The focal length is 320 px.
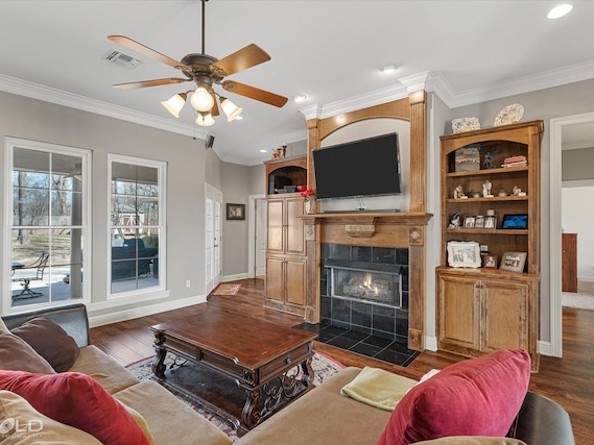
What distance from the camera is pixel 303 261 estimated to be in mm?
4784

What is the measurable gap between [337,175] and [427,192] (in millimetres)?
1087

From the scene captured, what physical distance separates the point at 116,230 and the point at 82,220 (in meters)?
0.44

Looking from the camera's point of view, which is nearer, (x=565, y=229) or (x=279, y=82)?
(x=279, y=82)

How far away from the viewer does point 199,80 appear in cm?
213

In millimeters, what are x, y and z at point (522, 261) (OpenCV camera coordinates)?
(2302, 395, 3193)

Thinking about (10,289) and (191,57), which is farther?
(10,289)

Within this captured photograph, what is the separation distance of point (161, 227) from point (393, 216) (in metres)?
3.43

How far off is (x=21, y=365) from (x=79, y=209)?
10.8 ft

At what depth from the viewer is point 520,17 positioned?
2342mm

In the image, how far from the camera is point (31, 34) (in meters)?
2.72

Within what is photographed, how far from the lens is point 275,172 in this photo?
5.69m

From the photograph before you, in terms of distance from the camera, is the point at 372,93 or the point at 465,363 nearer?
the point at 465,363

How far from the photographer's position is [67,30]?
2.65 metres

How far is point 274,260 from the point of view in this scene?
5.16 m

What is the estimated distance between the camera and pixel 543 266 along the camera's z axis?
323 centimetres

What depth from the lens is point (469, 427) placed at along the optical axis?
84 centimetres

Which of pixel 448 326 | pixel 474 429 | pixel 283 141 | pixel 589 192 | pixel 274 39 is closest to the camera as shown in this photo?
pixel 474 429

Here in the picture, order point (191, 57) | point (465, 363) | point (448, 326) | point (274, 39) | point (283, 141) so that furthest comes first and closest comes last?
1. point (283, 141)
2. point (448, 326)
3. point (274, 39)
4. point (191, 57)
5. point (465, 363)

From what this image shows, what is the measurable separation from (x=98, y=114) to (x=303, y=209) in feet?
9.81

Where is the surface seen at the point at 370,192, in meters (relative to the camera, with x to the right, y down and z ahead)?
(0.86, -0.35, 3.72)

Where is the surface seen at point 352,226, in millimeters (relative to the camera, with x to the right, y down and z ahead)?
(688, 53, 3937)

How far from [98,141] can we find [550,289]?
559 centimetres
